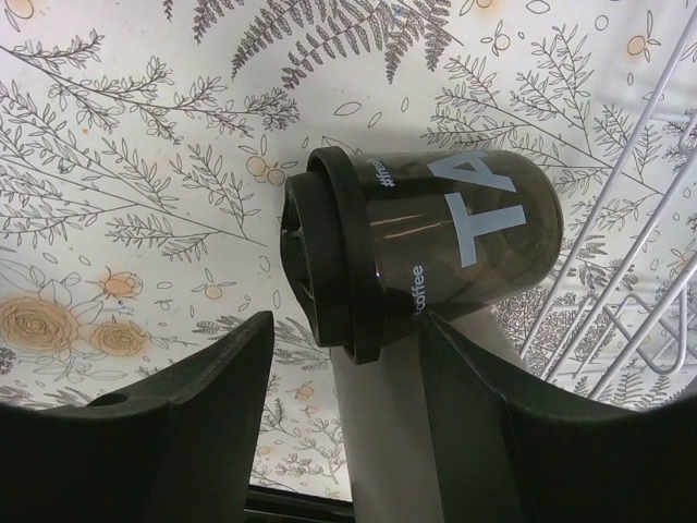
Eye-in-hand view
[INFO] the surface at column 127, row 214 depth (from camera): 204 mm
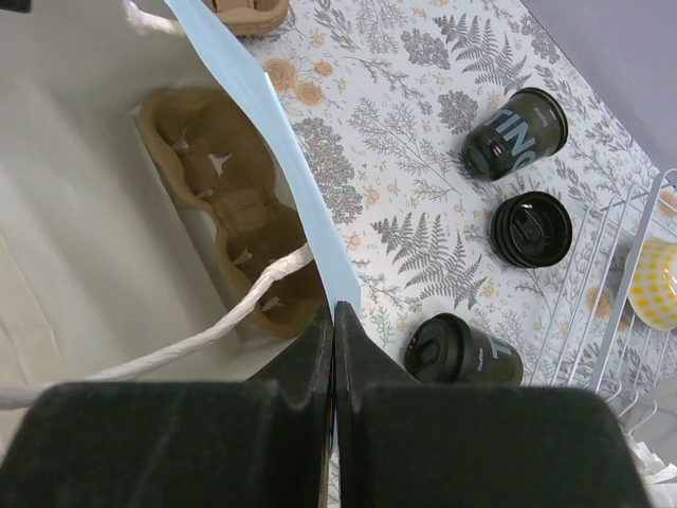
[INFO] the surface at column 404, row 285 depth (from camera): 480 mm
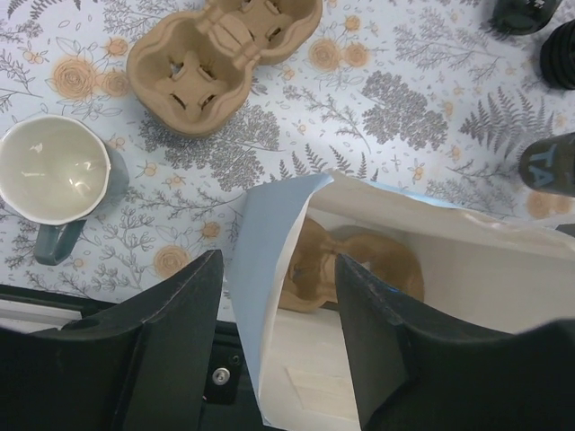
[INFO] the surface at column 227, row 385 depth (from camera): 409 mm
